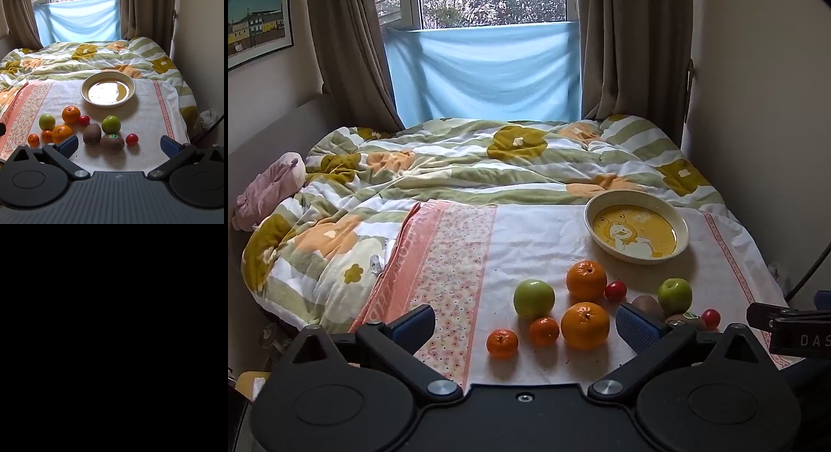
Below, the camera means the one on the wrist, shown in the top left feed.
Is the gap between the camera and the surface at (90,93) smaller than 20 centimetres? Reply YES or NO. NO
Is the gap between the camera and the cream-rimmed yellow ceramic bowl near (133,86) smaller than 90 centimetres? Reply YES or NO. YES
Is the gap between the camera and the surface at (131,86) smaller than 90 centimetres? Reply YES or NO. YES
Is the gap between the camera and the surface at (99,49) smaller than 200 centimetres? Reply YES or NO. YES
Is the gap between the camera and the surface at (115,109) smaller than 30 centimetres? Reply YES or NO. NO
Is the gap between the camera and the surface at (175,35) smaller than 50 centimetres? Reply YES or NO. NO
